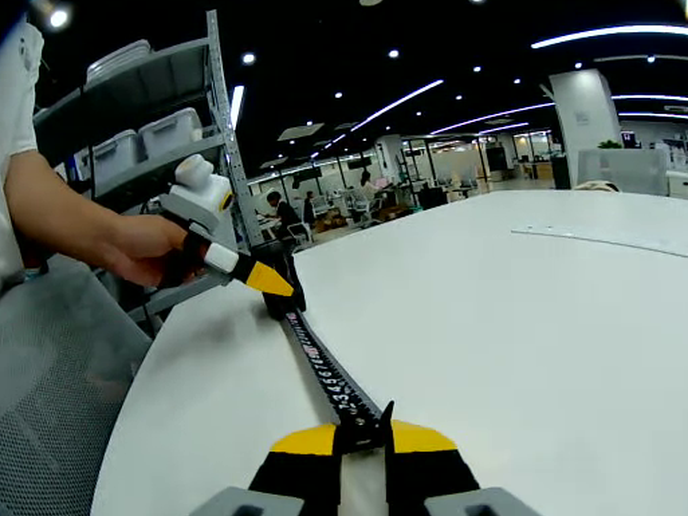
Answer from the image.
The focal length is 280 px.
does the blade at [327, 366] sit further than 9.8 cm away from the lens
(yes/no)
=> yes
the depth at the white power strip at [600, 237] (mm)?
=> 270 mm
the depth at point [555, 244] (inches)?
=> 12 in
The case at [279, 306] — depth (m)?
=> 0.30 m
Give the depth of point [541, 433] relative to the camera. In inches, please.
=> 3 in
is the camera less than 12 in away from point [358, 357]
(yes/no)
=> yes
